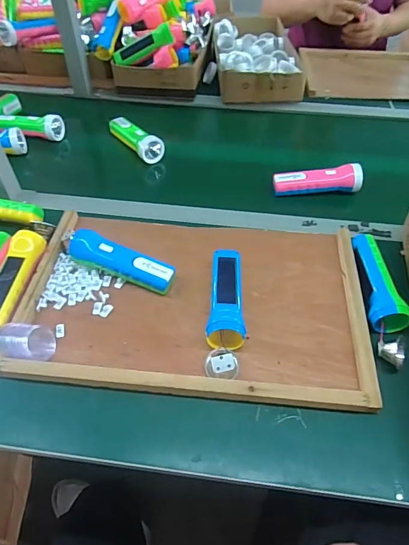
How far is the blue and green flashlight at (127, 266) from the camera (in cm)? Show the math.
Edges: (69, 239), (172, 281)
Actual span ≈ 16.6 cm
Span in pixels = √((172 − 69)² + (281 − 239)²) = 111 px
Focal length ≈ 380 px
Depth = focal length × actual span / span in pixels = 380 × 16.6 / 111 = 56.8 cm
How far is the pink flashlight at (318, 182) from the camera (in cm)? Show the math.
Edges: (273, 188), (363, 176)
Actual span ≈ 17.1 cm
Span in pixels = √((363 − 273)² + (188 − 176)²) = 91 px
Depth = focal length × actual span / span in pixels = 380 × 17.1 / 91 = 71.4 cm
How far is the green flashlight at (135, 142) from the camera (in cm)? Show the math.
Edges: (112, 119), (161, 161)
Actual span ≈ 13.7 cm
Span in pixels = √((161 − 112)² + (161 − 119)²) = 65 px
Depth = focal length × actual span / span in pixels = 380 × 13.7 / 65 = 80.1 cm
